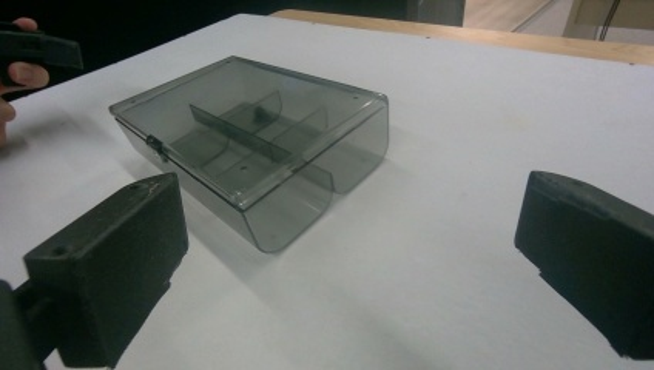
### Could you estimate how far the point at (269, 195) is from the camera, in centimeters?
approximately 17.5 centimeters

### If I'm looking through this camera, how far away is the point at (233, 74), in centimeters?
approximately 32.8 centimeters

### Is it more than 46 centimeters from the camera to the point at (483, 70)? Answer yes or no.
no

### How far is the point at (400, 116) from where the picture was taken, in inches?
approximately 11.6 inches

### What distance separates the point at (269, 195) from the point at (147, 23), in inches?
approximately 27.2 inches

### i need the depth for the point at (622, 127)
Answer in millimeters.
approximately 241 millimeters

